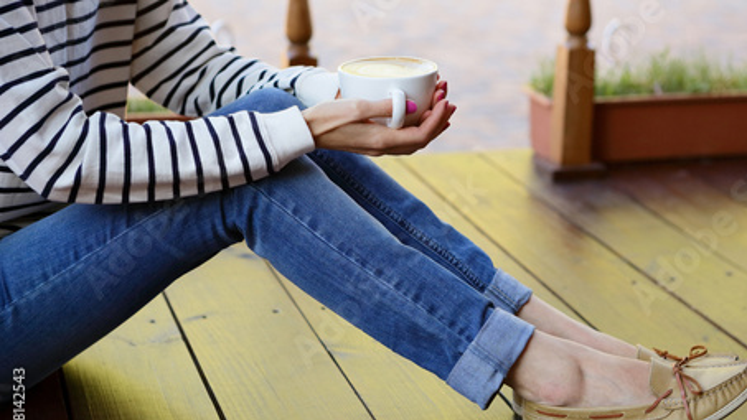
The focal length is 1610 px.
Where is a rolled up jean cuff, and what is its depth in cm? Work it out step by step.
Position in the image: (490, 358)
Edge pixels: (464, 396), (516, 317)
Span in pixels = √((516 - 464)² + (396 - 317)²) = 95 px
Physical span ≈ 10.5 cm
Distance = focal length · physical span / span in pixels = 1610 · 10.5 / 95 = 177.9 cm
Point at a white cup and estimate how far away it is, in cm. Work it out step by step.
Position in the image: (391, 84)
Edge pixels: (338, 74), (434, 91)
Span in pixels = √((434 - 338)² + (91 - 74)²) = 97 px
Physical span ≈ 10.5 cm
Distance = focal length · physical span / span in pixels = 1610 · 10.5 / 97 = 174.3 cm
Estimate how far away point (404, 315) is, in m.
1.753
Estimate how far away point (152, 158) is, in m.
1.681
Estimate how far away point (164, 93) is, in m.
2.025
